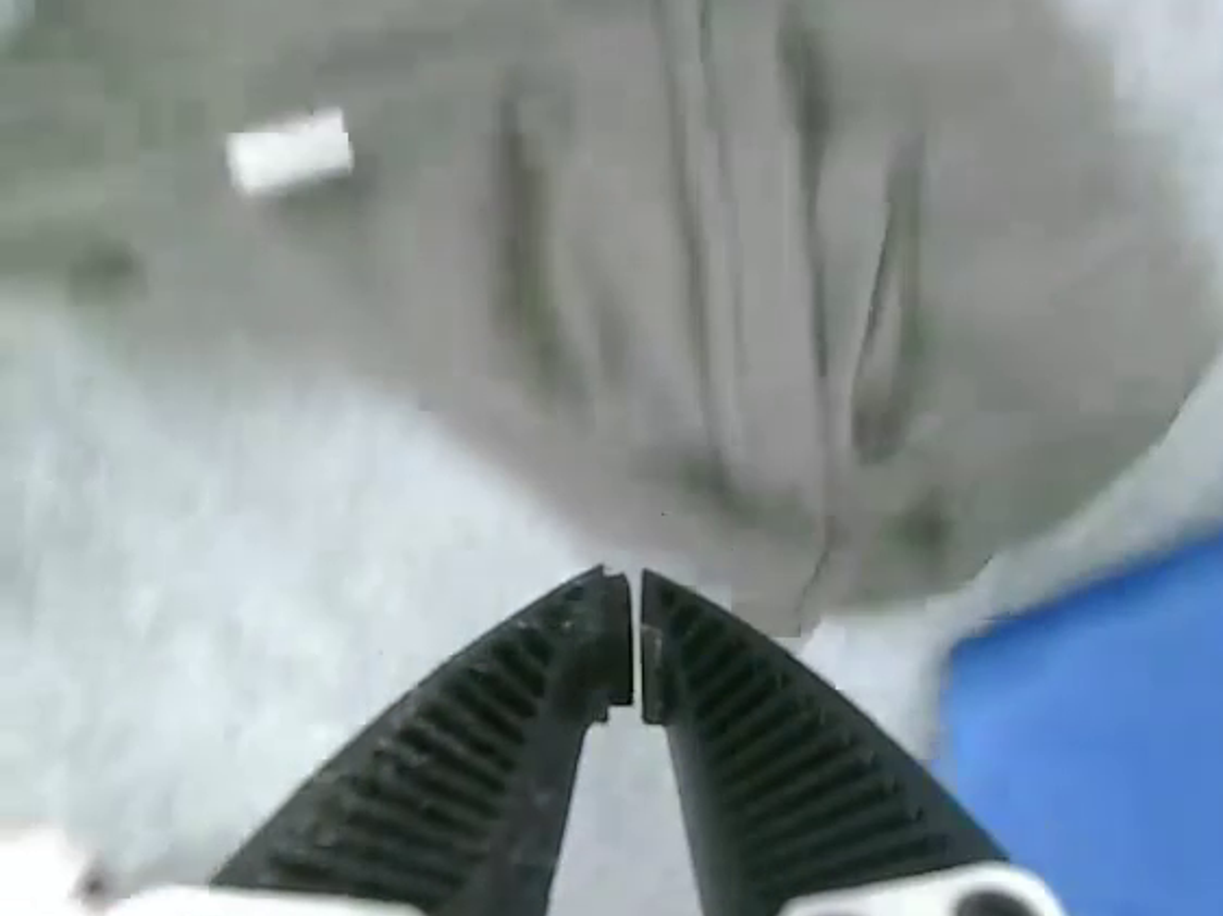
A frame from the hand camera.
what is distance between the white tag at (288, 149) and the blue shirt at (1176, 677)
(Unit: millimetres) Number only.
197
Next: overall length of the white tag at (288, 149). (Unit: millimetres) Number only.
23
